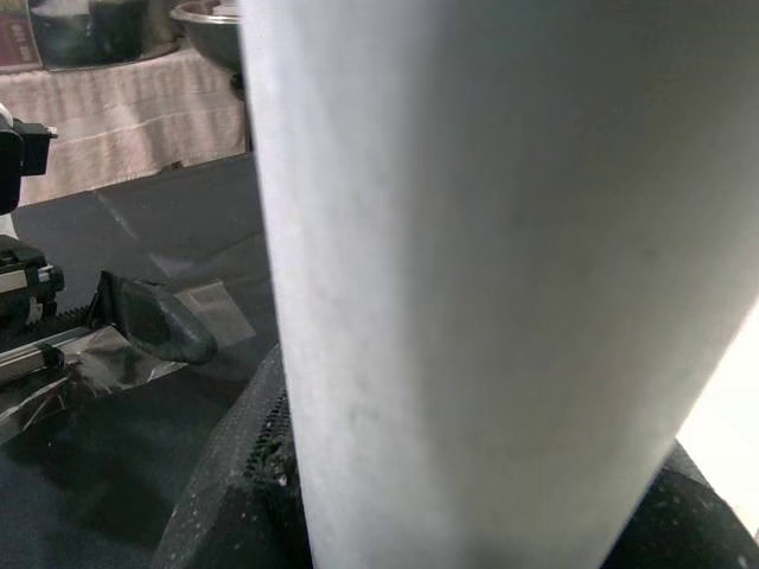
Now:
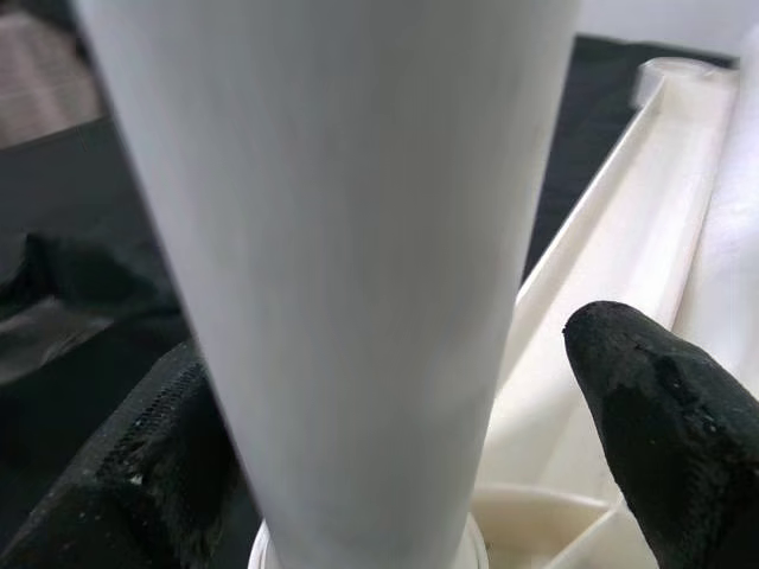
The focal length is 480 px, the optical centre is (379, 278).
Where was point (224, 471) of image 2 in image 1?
on the gripper
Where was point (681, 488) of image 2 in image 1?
out of view
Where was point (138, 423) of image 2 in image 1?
on the gripper
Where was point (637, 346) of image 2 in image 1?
on the gripper
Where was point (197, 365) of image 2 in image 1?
on the gripper
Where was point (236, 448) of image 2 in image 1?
on the gripper
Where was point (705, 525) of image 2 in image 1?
out of view
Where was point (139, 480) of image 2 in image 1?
on the gripper
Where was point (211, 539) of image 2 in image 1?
on the gripper
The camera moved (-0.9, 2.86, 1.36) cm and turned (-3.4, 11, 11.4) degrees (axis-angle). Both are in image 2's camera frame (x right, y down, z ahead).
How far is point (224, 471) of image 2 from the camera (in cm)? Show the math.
Match in image 1: it moves with the camera, so can't triangulate
Estimated depth ≈ 7.1 cm
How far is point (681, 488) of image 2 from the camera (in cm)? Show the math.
Match in image 1: out of view, so can't triangulate
Estimated depth ≈ 6.3 cm
